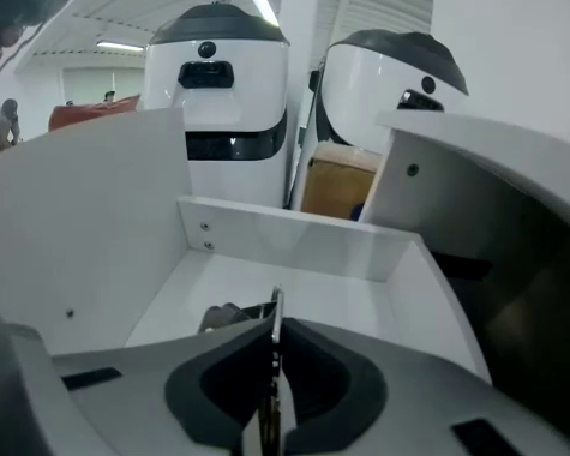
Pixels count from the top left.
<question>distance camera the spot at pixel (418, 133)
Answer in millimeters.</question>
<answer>86</answer>
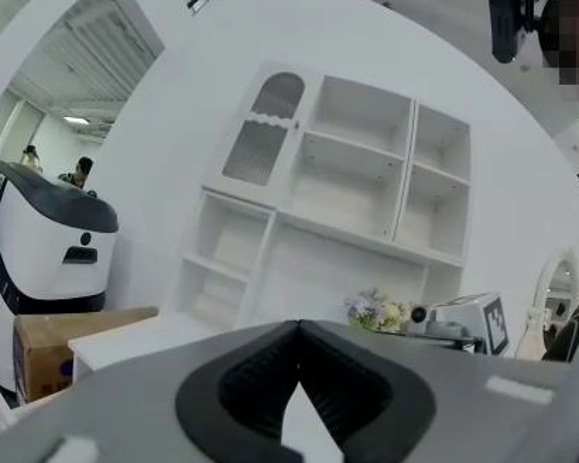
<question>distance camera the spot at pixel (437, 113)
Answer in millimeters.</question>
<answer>730</answer>
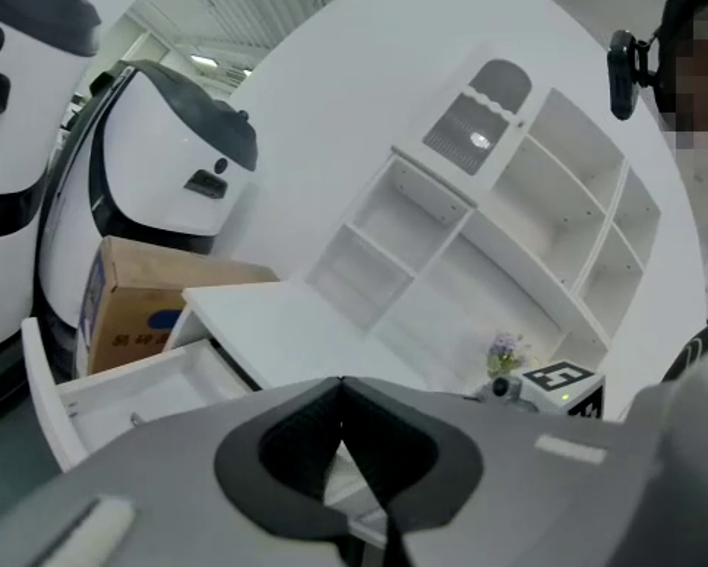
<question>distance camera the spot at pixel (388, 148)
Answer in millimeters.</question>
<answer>819</answer>
